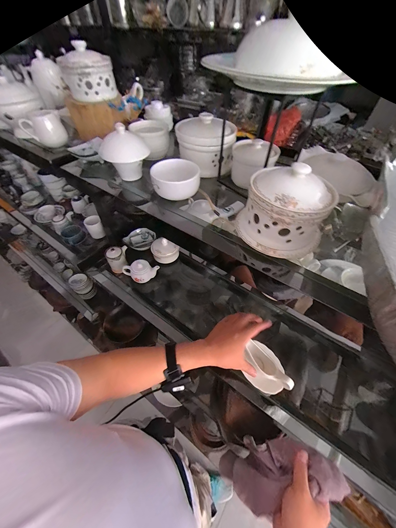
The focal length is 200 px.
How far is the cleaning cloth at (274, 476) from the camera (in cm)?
40.3
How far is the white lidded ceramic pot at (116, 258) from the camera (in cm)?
70.5
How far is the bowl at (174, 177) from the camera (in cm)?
41.3
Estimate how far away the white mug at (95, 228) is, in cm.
81.0
